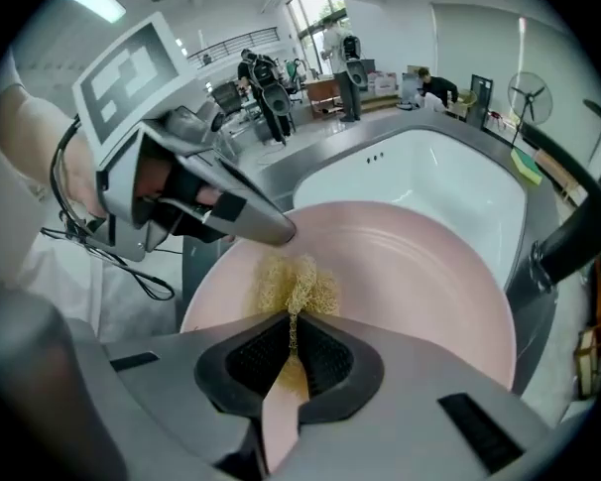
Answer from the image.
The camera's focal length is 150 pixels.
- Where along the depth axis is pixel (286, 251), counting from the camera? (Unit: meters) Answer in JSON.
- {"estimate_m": 0.134}
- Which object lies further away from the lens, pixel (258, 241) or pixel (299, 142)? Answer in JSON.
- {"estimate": "pixel (299, 142)"}
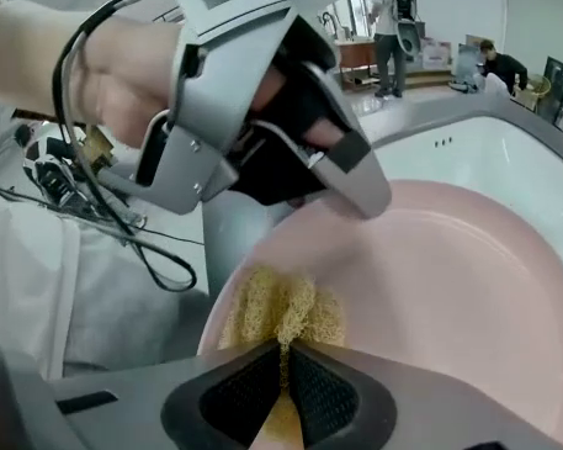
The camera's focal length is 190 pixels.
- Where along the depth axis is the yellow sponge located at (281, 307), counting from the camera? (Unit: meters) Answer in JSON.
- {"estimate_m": 0.114}
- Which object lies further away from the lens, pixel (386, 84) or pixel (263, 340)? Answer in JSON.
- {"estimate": "pixel (386, 84)"}
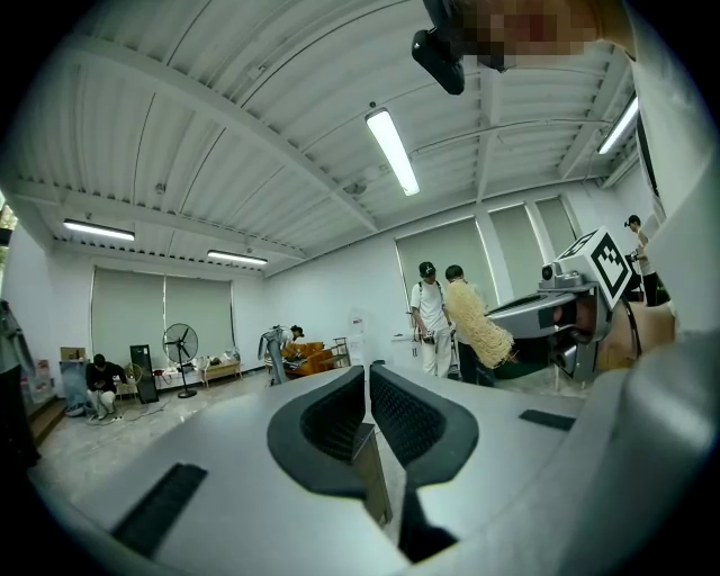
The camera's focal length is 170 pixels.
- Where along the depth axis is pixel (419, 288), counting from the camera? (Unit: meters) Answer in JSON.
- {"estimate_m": 2.115}
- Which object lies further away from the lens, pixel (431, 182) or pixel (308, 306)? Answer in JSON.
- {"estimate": "pixel (308, 306)"}
